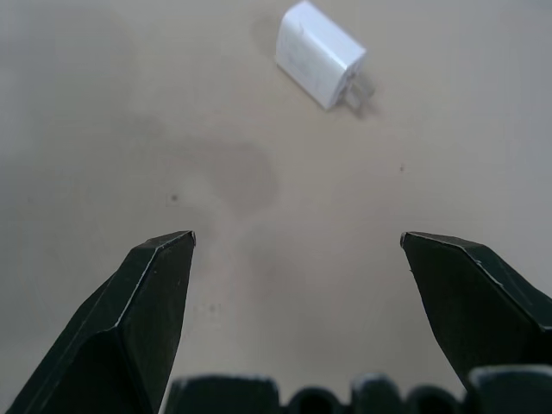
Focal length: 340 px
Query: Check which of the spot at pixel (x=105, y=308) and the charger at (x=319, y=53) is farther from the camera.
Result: the charger at (x=319, y=53)
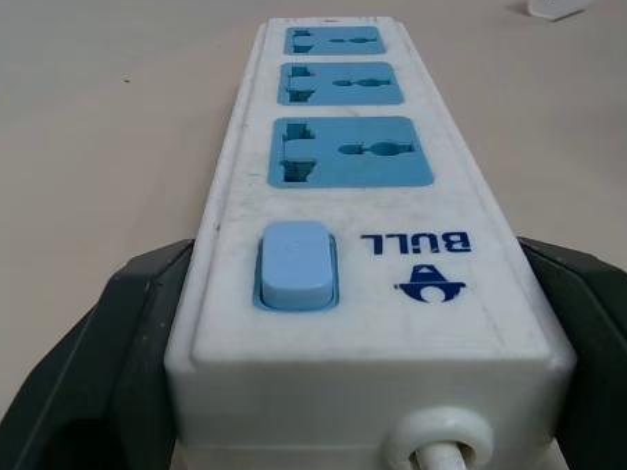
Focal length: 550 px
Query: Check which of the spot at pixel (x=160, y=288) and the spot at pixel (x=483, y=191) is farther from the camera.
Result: the spot at pixel (x=483, y=191)
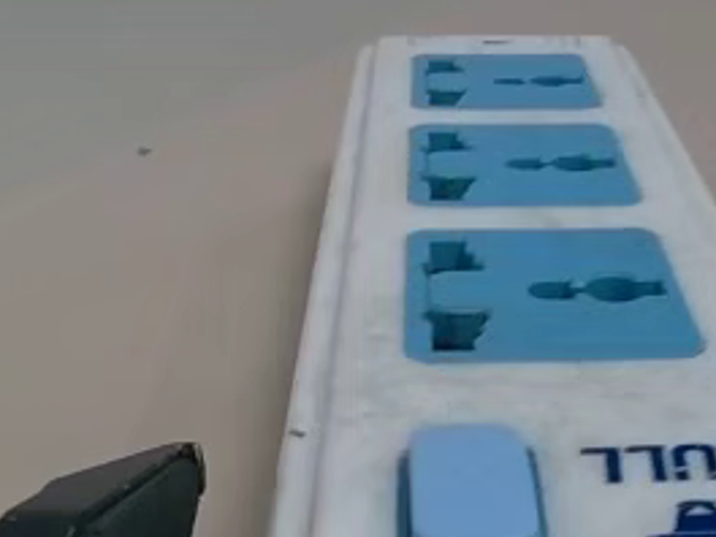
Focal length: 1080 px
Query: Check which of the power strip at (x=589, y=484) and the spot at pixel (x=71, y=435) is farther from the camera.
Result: the spot at pixel (x=71, y=435)
